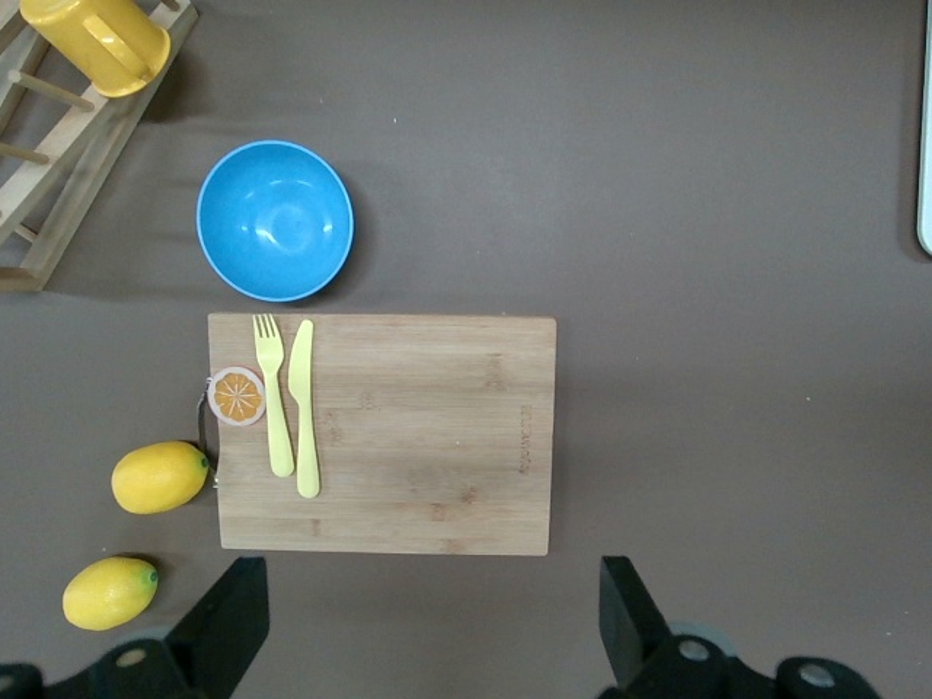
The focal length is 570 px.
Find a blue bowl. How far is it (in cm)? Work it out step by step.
Pixel: (273, 204)
Opposite edges: (275, 140), (275, 300)
Apparent span = 300 - 140 = 160 px
Actual span ≈ 13.5 cm
Distance = focal length × actual span / apparent span = 570 × 13.5 / 160 = 48.1 cm
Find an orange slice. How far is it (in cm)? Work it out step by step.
Pixel: (238, 392)
Opposite edges: (236, 367), (236, 425)
Apparent span = 425 - 367 = 58 px
Actual span ≈ 5.6 cm
Distance = focal length × actual span / apparent span = 570 × 5.6 / 58 = 55.0 cm
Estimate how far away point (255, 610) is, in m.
0.14
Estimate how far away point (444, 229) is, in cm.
53.1
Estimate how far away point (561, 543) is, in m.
0.57
